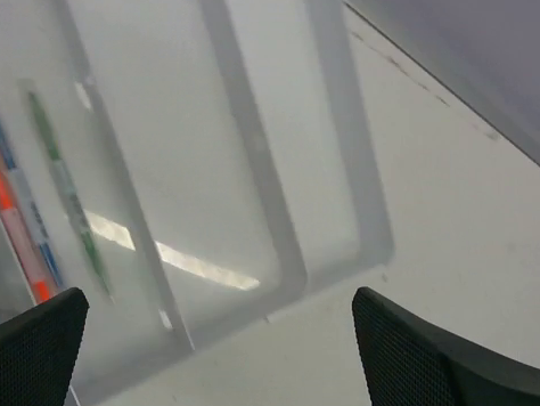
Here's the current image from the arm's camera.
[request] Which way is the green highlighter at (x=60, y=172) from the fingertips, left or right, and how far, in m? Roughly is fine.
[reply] left by 0.11 m
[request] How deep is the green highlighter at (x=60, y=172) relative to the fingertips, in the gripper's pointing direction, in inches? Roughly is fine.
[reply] about 6 in
